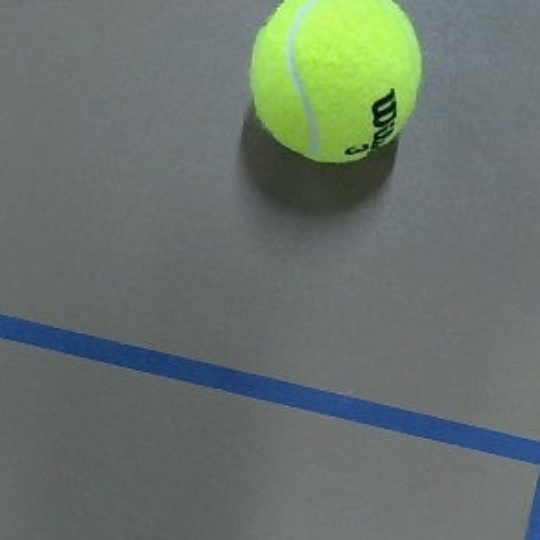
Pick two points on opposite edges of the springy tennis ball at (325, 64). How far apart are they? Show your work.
Actual size ≈ 6.6 cm
Edges: (259, 31), (412, 108)
Apparent size = √((412 − 259)² + (108 − 31)²) = 171 px
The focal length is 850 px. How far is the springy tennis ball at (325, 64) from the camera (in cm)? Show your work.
Distance from the camera = focal length × actual size / apparent size = 850 × 6.6 / 171 = 32.8 cm
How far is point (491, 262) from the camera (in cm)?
37.5
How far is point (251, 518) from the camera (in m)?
0.368
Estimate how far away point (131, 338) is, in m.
0.370
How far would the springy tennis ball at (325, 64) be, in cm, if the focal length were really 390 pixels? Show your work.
Distance from the camera = focal length × actual size / apparent size = 390 × 6.6 / 171 = 15.1 cm
